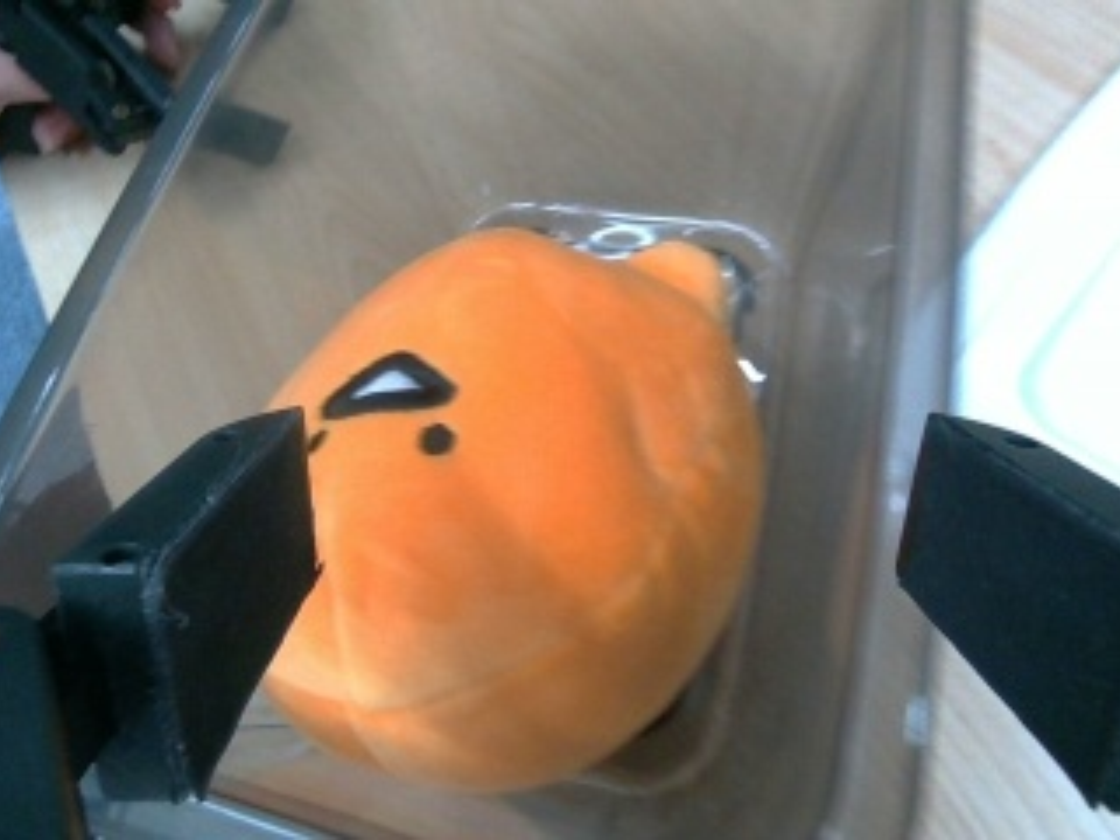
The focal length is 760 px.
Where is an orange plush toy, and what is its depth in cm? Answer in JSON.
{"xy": [523, 400], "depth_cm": 13.9}
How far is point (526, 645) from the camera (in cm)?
12.7
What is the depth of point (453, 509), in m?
0.128
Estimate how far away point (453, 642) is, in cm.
12.5
